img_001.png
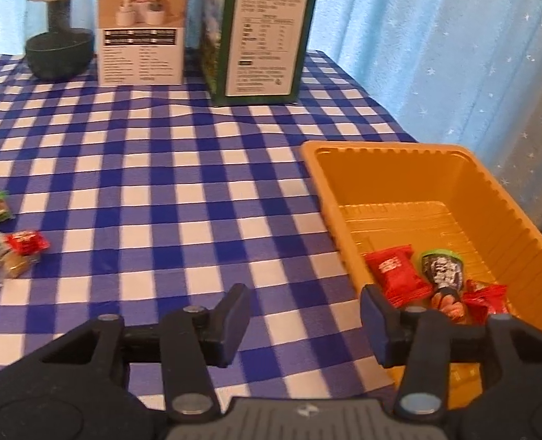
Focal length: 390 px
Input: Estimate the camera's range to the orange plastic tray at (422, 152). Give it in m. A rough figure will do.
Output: 0.40m
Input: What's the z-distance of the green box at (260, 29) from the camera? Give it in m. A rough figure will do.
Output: 0.47m
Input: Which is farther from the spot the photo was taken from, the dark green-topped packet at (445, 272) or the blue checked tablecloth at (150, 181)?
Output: The blue checked tablecloth
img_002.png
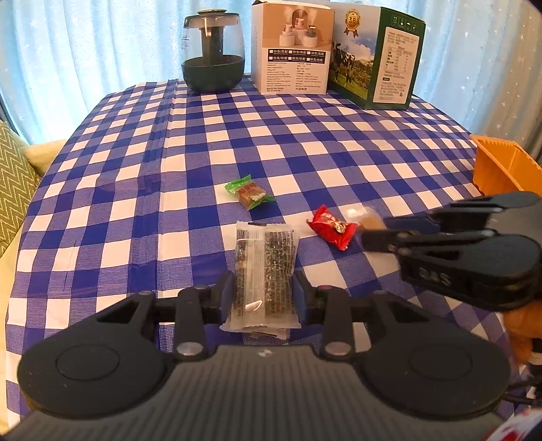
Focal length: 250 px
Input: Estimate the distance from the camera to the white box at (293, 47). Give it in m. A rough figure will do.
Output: 0.38m
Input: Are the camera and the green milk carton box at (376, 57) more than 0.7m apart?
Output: No
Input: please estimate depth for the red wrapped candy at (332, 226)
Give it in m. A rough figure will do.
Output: 0.20m
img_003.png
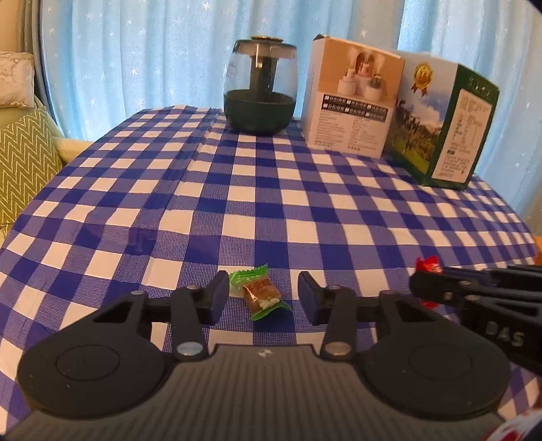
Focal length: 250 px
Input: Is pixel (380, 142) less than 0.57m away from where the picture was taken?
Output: Yes
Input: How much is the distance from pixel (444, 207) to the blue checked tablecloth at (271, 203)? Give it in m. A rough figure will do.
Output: 0.25m
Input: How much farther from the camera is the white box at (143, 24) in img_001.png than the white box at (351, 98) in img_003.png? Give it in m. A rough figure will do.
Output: 0.15m
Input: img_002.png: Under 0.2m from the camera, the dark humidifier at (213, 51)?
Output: No
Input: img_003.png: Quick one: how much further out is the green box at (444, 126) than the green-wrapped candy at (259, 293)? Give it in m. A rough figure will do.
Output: 0.12m
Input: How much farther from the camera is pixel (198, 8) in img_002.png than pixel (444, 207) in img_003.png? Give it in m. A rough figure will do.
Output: 0.22m
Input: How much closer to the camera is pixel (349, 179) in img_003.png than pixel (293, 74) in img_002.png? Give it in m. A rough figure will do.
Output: 0.10m
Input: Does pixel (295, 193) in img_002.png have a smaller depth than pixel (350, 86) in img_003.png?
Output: Yes
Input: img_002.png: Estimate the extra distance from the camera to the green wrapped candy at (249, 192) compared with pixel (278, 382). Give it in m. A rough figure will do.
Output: 0.19m
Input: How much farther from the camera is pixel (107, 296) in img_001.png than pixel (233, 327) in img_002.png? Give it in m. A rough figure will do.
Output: 0.16m
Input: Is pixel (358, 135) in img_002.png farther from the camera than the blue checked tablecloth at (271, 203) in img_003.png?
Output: Yes
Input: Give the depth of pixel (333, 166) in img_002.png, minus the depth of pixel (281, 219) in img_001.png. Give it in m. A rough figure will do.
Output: -0.10m
